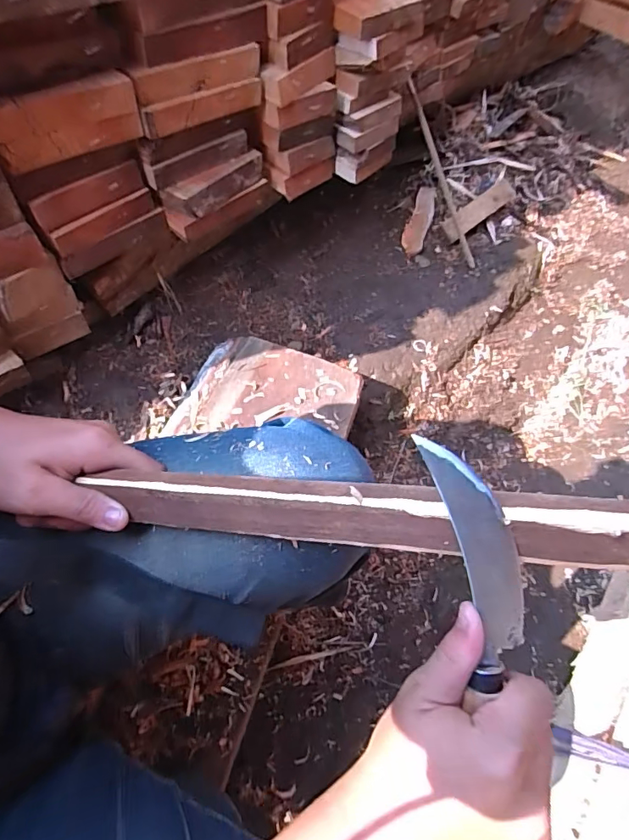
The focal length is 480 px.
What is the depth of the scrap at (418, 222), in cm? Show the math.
Edge pixels: (432, 187), (407, 256)
True span ≈ 19.2 cm
Span in pixels = √((432 − 407)² + (256 − 187)²) = 73 px
Distance from the camera = focal length × true span ÷ span in pixels = 480 × 19.2 ÷ 73 = 126.2 cm
